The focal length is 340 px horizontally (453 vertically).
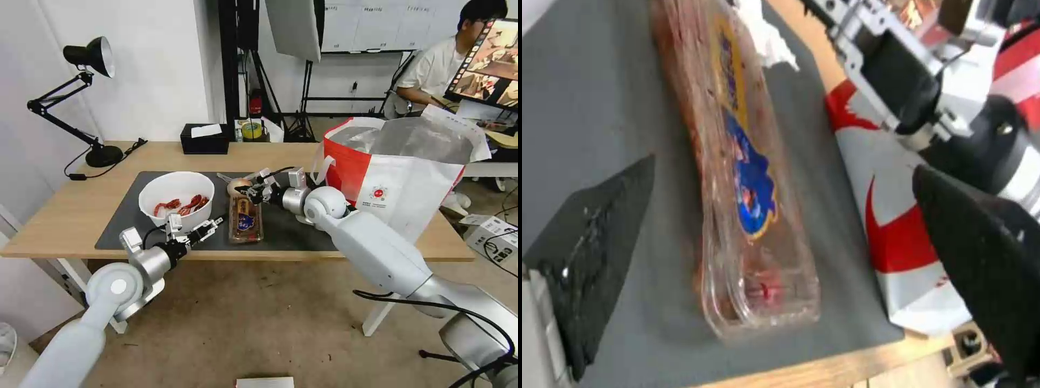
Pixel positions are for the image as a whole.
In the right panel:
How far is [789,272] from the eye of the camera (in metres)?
0.204

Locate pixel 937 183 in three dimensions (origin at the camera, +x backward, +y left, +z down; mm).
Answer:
(-111, -51, -3)

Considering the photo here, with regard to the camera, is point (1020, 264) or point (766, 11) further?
point (766, 11)

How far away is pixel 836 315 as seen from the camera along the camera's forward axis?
30.5cm

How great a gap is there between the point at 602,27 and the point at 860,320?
0.966 feet

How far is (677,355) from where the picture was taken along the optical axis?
0.154 metres

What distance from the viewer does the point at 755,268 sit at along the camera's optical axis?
184 millimetres

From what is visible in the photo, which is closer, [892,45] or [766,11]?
[892,45]

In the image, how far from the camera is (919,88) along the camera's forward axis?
0.198 metres

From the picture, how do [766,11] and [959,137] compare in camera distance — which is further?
[766,11]

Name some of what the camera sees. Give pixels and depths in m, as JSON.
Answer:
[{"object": "bag", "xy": [889, 230], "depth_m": 0.407}, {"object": "mat", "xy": [530, 133], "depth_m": 0.127}, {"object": "plastic tray", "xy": [736, 160], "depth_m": 0.200}]

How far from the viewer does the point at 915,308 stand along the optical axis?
0.400m

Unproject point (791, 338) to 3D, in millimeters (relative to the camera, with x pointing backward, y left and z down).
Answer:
(-240, -7, 77)

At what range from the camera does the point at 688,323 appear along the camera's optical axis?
0.546 feet

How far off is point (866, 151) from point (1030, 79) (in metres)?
0.178

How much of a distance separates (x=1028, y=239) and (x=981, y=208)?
1.2cm

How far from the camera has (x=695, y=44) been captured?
0.201m

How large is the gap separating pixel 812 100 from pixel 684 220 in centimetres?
34.4
